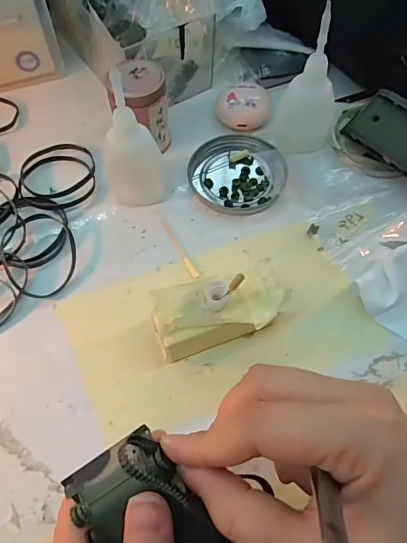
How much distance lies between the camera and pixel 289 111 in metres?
0.338

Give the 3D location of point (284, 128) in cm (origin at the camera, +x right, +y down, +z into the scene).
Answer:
(6.6, -11.6, 34.9)

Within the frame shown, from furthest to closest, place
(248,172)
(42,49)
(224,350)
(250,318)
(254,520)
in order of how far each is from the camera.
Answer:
(42,49)
(248,172)
(224,350)
(250,318)
(254,520)

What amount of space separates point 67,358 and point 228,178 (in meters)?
0.186

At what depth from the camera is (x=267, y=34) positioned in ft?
1.387

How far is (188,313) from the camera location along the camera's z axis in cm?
25.9

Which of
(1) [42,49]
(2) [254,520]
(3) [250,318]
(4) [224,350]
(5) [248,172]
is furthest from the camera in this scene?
(1) [42,49]

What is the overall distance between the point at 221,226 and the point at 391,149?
0.487ft

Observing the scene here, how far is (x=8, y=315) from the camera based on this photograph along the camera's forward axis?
29.7cm

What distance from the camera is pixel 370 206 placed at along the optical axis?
0.325m

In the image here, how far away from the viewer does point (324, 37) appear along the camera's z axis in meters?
0.290

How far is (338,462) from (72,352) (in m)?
0.192

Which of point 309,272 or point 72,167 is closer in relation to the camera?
point 309,272

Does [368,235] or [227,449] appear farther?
[368,235]

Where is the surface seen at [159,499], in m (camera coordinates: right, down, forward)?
(-0.017, 0.088, 0.166)

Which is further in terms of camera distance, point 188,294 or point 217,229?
point 217,229

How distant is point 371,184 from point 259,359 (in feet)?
0.550

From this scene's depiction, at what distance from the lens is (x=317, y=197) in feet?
1.084

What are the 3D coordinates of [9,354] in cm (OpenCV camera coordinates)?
(-12.9, 5.5, 28.5)

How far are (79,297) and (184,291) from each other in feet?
0.285

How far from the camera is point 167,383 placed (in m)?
0.273

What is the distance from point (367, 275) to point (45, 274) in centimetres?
22.7

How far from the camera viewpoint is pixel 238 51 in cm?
42.0
